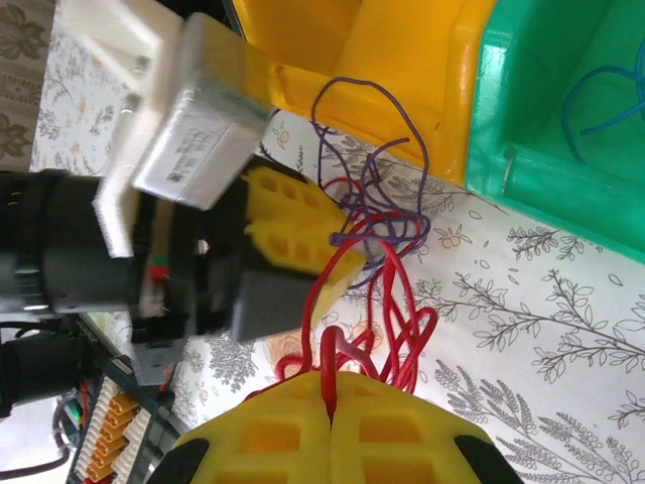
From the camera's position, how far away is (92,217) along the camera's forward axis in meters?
0.14

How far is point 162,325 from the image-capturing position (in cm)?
14.3

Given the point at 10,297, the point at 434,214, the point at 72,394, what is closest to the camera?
the point at 10,297

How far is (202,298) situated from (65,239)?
5.2cm

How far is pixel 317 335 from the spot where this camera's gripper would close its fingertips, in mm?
148

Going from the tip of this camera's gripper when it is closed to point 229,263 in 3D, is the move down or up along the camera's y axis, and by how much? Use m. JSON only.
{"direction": "up", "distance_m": 0.028}

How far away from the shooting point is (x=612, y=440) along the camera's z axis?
154 millimetres

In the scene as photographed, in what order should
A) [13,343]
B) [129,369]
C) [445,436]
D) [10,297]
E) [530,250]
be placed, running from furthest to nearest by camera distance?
[13,343] > [129,369] > [530,250] > [10,297] > [445,436]

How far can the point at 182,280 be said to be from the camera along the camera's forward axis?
5.26 inches

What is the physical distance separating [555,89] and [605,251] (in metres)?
0.07

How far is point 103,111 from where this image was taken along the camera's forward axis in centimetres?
40.8

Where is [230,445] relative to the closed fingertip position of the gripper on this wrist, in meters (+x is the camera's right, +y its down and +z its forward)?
(-0.016, -0.003, -0.031)

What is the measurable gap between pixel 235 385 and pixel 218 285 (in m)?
0.16

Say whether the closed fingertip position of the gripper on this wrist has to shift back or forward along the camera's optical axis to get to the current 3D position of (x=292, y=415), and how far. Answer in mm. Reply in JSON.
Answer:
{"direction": "back", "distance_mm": 22}

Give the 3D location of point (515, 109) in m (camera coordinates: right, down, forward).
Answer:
(0.062, -0.043, 0.127)

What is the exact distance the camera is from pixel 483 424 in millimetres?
183

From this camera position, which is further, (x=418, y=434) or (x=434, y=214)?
(x=434, y=214)

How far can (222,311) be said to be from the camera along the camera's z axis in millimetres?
161

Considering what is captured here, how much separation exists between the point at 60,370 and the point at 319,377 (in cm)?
39.7

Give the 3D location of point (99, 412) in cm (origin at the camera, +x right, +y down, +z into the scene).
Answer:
(-19.0, 14.4, 32.8)

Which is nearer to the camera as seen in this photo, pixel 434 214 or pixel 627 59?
pixel 627 59

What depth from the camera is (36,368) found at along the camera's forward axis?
1.178 ft

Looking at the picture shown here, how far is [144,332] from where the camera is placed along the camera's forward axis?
5.48 inches

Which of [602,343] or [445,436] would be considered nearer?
[445,436]

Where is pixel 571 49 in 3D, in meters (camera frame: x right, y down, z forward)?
(0.091, -0.070, 0.143)

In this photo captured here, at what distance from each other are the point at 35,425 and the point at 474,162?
2.008ft

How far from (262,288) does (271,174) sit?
0.06m
